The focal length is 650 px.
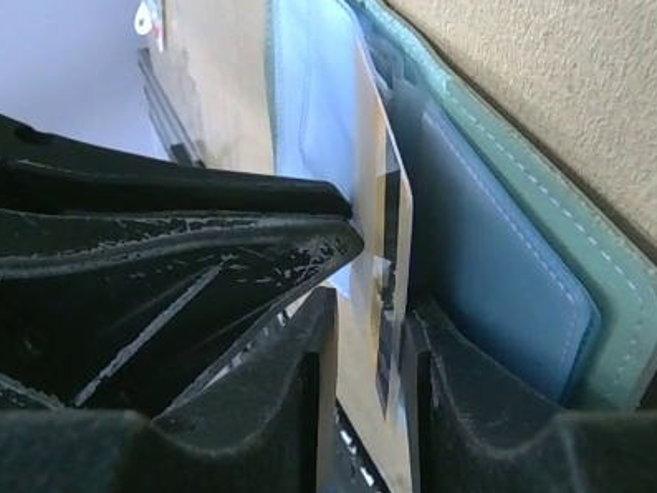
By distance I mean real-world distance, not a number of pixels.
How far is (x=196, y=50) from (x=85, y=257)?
271 mm

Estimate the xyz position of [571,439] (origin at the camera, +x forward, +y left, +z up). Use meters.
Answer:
(0.033, -0.013, -0.010)

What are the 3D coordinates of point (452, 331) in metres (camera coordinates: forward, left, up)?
(0.112, -0.022, -0.015)

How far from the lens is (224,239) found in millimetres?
154

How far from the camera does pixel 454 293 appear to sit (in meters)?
0.128

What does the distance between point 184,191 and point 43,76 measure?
572 mm

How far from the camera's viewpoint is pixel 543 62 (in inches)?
3.79

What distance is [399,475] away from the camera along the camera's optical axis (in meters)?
0.219

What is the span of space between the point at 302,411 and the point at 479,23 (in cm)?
7.1

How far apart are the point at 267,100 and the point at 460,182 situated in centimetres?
15.4

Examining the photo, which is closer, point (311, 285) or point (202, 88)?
point (311, 285)

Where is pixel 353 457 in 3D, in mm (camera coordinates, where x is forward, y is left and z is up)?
(261, -10, -84)

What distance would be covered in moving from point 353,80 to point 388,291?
49 millimetres

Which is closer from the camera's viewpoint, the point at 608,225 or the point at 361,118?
the point at 608,225

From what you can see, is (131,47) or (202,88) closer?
(202,88)

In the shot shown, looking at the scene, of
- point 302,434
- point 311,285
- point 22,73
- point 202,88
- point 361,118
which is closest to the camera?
point 302,434

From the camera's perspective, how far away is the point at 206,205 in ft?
0.555

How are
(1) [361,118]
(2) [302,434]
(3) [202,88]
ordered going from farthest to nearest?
(3) [202,88] > (1) [361,118] > (2) [302,434]

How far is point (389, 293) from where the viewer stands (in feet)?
0.488

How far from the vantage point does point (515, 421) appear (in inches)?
2.89

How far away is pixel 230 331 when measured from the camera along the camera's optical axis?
0.570 feet

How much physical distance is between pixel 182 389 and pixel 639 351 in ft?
0.407

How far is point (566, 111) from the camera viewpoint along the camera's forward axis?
0.094m
